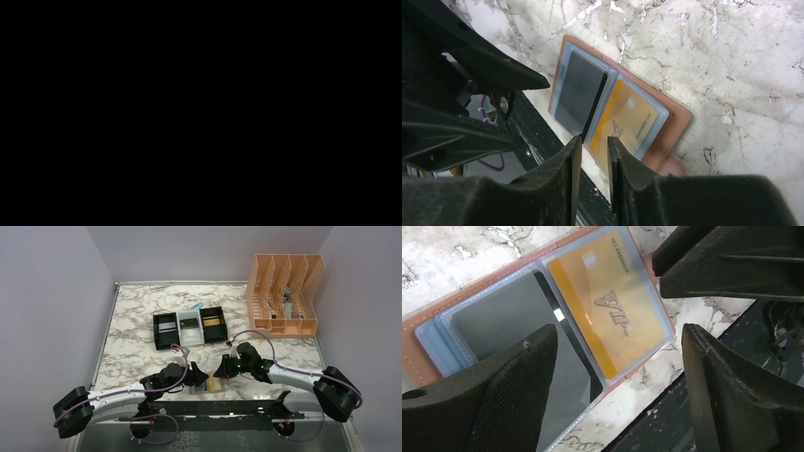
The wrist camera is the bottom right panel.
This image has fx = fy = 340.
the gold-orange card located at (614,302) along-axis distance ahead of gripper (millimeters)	56
